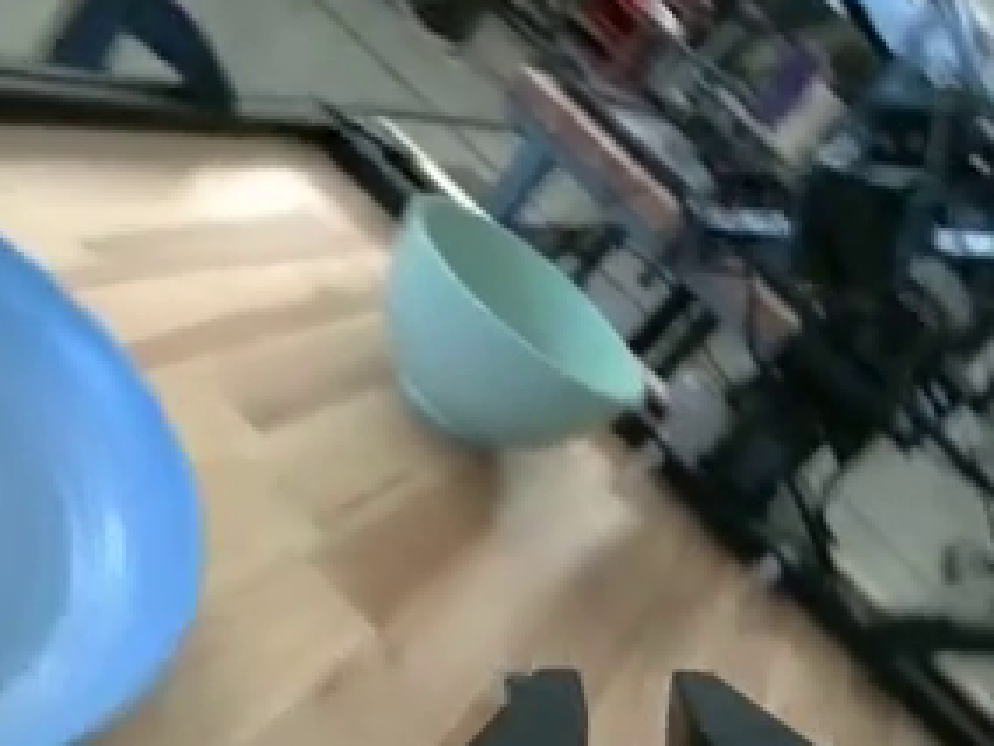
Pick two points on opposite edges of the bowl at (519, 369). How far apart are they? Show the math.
True size ≈ 12.8 cm
Edge pixels: (394, 246), (580, 431)
Apparent size = √((580 - 394)² + (431 - 246)²) = 262 px
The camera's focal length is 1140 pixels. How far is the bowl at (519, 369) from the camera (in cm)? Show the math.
Distance from the camera = focal length × true size / apparent size = 1140 × 12.8 / 262 = 55.7 cm
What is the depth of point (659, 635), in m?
0.576
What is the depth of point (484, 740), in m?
0.088
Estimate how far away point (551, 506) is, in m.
0.599
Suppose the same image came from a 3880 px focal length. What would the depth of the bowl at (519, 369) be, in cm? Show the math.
Distance from the camera = focal length × true size / apparent size = 3880 × 12.8 / 262 = 189.6 cm
